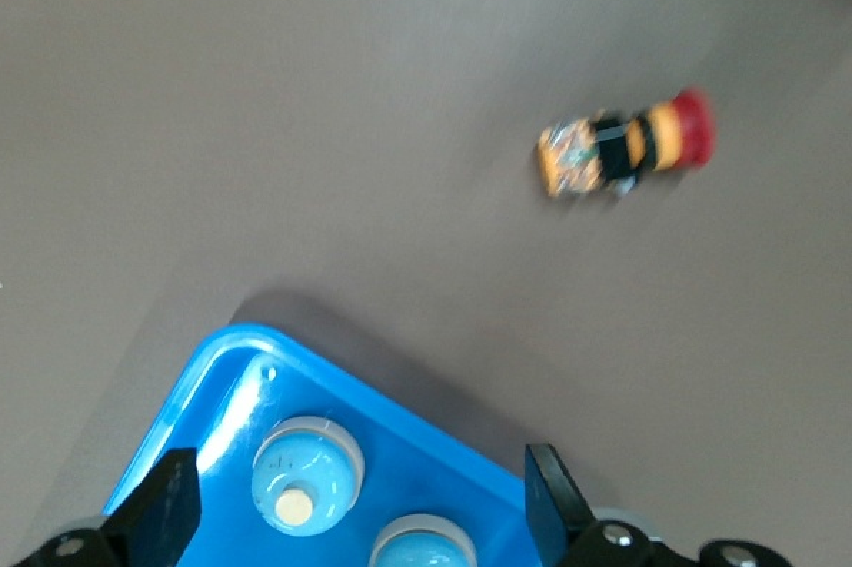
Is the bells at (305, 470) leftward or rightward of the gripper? left
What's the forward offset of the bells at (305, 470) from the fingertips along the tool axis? 0.118 metres
